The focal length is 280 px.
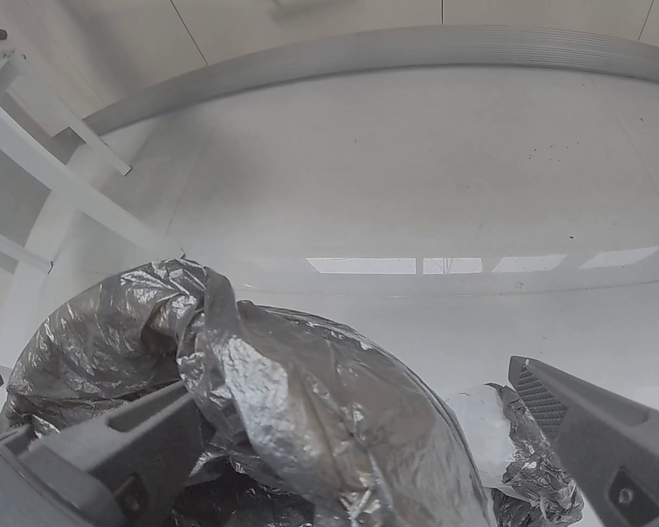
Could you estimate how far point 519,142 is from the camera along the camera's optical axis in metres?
0.334

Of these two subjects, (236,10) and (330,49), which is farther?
(330,49)

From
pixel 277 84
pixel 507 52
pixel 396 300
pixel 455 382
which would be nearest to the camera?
pixel 455 382

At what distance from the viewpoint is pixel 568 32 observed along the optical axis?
28.2cm

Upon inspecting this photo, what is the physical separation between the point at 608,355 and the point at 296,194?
45.7 centimetres

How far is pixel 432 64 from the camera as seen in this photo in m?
0.447

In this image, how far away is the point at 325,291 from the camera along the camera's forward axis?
1.116ft

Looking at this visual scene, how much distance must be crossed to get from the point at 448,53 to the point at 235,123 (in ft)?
1.501

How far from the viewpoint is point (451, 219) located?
326mm

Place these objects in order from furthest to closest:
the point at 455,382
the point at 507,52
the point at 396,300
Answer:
the point at 507,52
the point at 396,300
the point at 455,382

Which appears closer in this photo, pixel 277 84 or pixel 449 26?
pixel 449 26

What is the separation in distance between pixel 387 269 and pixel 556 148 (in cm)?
32.1

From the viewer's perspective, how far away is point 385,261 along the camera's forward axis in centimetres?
33.3

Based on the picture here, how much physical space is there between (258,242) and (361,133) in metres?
0.238

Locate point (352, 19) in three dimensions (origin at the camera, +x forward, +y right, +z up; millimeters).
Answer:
(349, 24, 392)

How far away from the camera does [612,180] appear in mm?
266

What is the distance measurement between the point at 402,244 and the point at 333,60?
1.383 feet

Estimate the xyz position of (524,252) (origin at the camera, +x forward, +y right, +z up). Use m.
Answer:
(0.283, 0.230, 0.007)

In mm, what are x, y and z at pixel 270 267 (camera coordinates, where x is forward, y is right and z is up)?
(375, -79, -6)

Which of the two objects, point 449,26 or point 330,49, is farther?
point 330,49

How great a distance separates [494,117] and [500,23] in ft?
0.533

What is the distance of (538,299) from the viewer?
0.260 metres

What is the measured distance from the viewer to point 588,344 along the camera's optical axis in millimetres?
224
